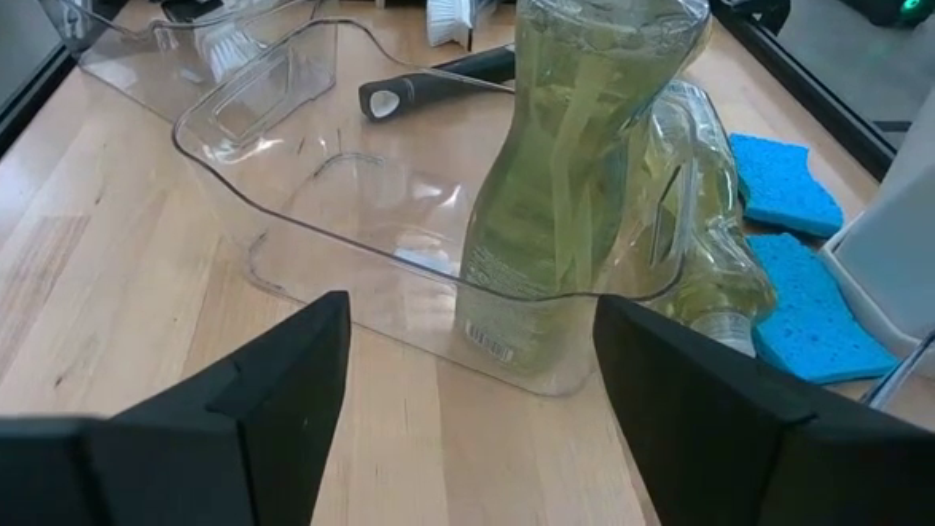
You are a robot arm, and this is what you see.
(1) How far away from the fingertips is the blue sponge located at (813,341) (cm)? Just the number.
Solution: 29.0
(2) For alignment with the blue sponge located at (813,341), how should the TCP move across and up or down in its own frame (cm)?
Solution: 21.5 right, then 10.5 down
